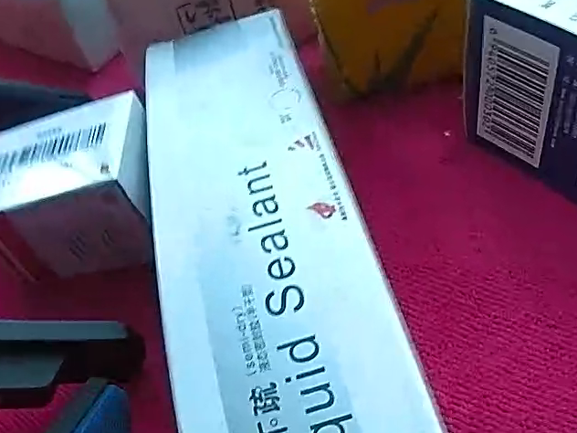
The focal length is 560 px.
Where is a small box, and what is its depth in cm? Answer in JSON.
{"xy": [57, 186], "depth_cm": 12.3}
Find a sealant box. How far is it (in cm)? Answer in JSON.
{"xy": [294, 332], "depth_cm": 9.9}
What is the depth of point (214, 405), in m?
0.09
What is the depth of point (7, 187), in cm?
12.6
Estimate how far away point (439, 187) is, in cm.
15.2
